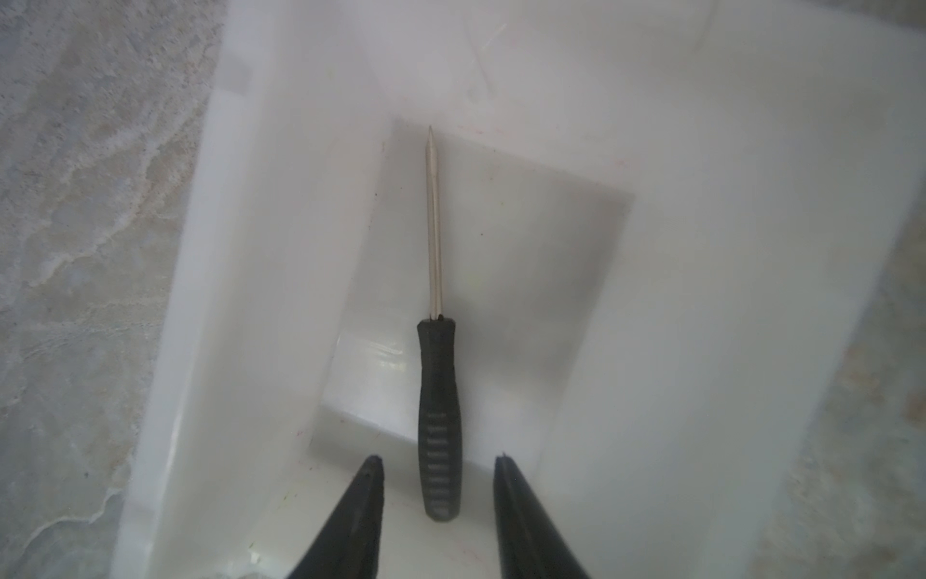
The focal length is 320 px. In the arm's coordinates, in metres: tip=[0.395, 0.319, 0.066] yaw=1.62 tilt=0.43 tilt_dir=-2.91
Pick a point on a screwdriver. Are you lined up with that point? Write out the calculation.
Screwdriver: at (438, 401)
Going straight down, the gripper lands at: (462, 413)
Error right in the image ≈ -0.010 m
Error up in the image ≈ 0.005 m
Image right, in the arm's axes = (cos(yaw), sin(yaw)) = (cos(1.62), sin(1.62)) = (-0.049, 0.999)
Image up, in the arm's axes = (-sin(yaw), cos(yaw)) = (-0.999, -0.049)
Move = error right · image right + error up · image up = -0.010 · (-0.049, 0.999) + 0.005 · (-0.999, -0.049) = (-0.005, -0.010) m
Goal = tip + move = (0.395, 0.319) + (-0.005, -0.010) = (0.390, 0.309) m
Distance to move = √((-0.005)² + (-0.010)²) = 0.011 m
Lined up (within 0.02 m)? 0.011 < 0.02, so yes
